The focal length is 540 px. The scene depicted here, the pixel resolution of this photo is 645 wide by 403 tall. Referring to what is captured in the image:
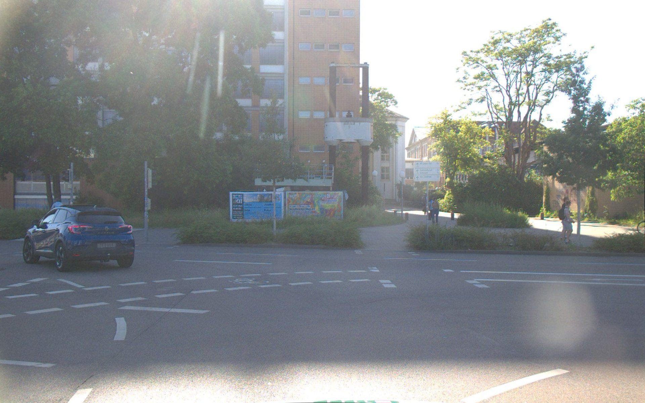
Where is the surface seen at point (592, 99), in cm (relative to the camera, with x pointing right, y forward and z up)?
(1001, 2052, 354)

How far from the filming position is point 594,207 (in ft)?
121

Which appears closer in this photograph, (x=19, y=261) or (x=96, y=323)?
(x=96, y=323)

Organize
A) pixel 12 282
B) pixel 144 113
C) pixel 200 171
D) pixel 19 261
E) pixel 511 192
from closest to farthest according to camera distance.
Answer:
pixel 12 282, pixel 19 261, pixel 200 171, pixel 144 113, pixel 511 192

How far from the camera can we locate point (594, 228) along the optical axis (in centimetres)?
2931

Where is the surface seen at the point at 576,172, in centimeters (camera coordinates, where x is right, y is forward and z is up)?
(913, 1993, 91)

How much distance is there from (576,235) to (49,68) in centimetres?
3051

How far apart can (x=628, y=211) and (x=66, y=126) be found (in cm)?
3588

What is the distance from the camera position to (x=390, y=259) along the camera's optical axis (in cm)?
1720

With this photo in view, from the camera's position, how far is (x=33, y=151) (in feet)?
107

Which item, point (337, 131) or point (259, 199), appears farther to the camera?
point (337, 131)

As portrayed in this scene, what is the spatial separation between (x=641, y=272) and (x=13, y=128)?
29929mm

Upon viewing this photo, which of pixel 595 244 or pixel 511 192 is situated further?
pixel 511 192

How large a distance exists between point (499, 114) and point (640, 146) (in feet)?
99.1

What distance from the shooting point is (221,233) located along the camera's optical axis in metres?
23.0

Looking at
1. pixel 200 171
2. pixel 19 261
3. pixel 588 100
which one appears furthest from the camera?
pixel 200 171

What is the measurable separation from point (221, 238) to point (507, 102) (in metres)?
35.9

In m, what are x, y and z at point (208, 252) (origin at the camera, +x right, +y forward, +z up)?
(-4.29, 19.44, -1.86)

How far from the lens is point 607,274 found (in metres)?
13.6

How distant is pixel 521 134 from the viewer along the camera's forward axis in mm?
53742

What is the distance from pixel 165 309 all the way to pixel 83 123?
87.7ft

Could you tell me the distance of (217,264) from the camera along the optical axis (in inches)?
601

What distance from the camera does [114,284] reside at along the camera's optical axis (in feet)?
36.8
